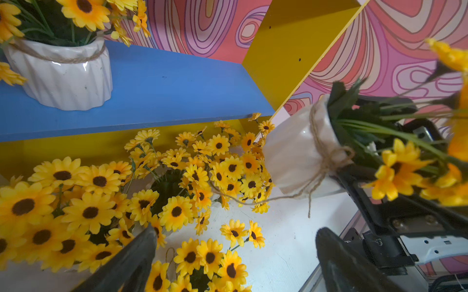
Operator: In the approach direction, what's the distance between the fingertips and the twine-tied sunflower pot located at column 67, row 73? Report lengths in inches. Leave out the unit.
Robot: 5.1
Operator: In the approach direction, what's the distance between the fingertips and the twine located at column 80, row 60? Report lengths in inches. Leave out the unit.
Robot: 5.4
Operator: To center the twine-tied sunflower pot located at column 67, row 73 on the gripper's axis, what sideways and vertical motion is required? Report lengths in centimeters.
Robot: 18.4 left, then 7.2 up
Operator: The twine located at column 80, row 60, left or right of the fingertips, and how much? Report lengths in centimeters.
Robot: 17.1 left
